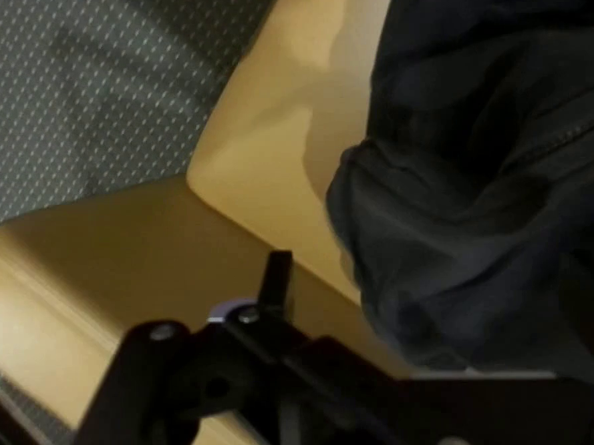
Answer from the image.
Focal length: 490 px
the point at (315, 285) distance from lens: 55 centimeters
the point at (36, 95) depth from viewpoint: 121 centimeters
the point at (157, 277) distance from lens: 44 centimeters
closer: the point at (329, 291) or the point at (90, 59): the point at (329, 291)
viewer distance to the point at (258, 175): 56 centimeters
